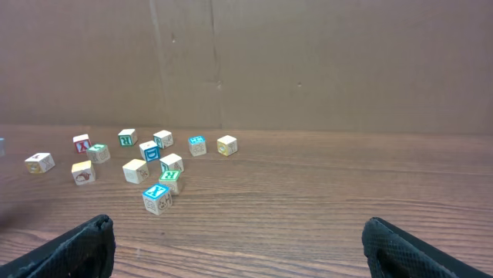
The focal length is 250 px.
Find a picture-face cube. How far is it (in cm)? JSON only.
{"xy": [135, 170], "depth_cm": 43.3}
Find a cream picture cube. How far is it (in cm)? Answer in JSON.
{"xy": [226, 142], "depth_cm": 51.4}
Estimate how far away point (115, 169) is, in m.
0.49
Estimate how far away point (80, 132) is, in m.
0.68
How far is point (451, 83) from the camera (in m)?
0.53
